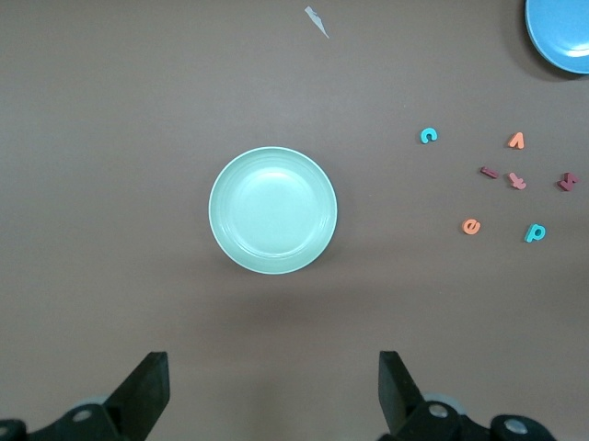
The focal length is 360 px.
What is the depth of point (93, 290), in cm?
58.9
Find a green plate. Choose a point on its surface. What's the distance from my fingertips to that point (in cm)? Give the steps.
Where the fingertips would meet: at (275, 359), depth: about 16.4 cm
Green plate: at (272, 204), depth: about 56.6 cm
Ahead = object depth - fingertip depth = 56.6 - 16.4 = 40.2 cm
Right of the fingertips: about -2.8 cm
Down from the fingertips: about -9.4 cm
Distance = sqrt(ahead^2 + right^2 + down^2) = sqrt(40.2^2 + (-2.8)^2 + (-9.4)^2) = 41.4 cm
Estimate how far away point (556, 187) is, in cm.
57.2
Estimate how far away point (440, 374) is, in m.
0.617
